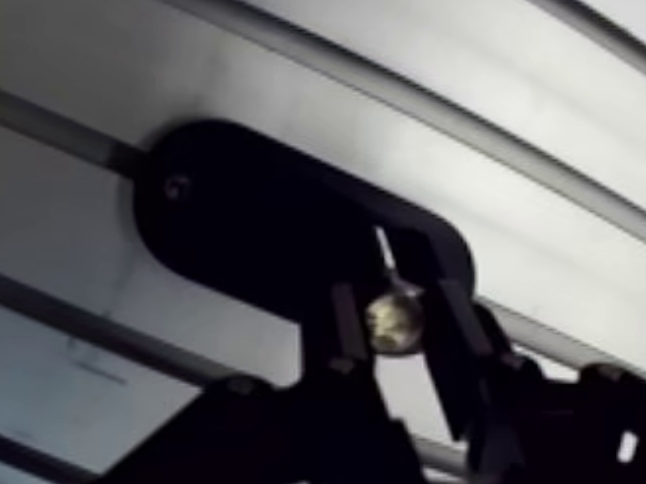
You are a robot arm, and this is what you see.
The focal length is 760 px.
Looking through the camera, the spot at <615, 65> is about 23.0 cm away.
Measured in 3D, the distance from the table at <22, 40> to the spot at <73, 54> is 1.6 cm.
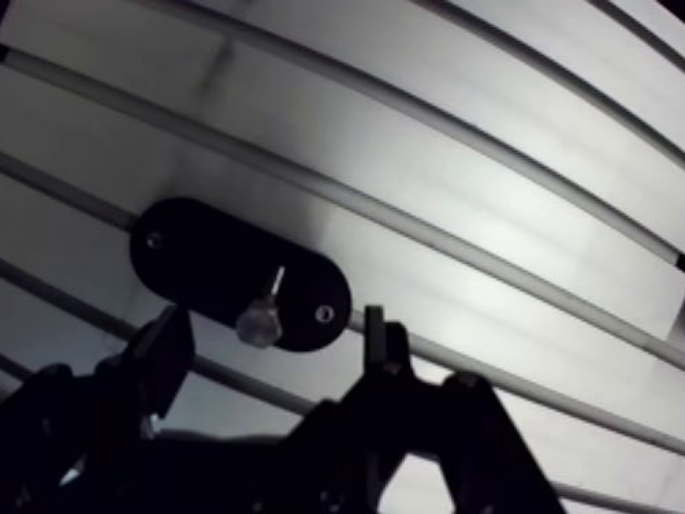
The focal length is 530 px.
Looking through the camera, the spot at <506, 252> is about 24.0 cm away.
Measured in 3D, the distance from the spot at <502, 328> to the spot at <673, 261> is 11.7 cm.
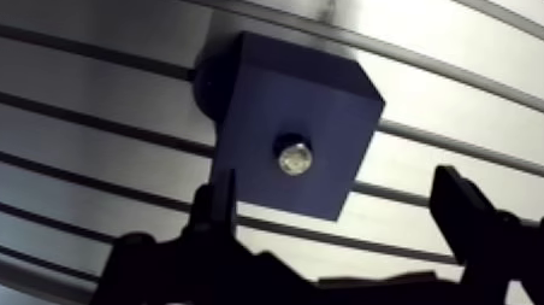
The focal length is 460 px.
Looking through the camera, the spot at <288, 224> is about 34.3 cm away.
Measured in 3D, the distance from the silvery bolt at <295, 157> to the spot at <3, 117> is 22.0 cm.
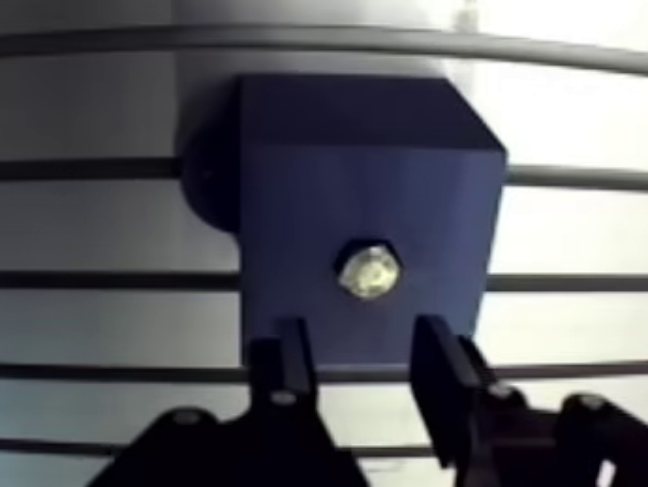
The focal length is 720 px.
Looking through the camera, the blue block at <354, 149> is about 19.3 cm away.
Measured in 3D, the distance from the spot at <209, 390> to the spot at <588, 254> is 17.8 cm.
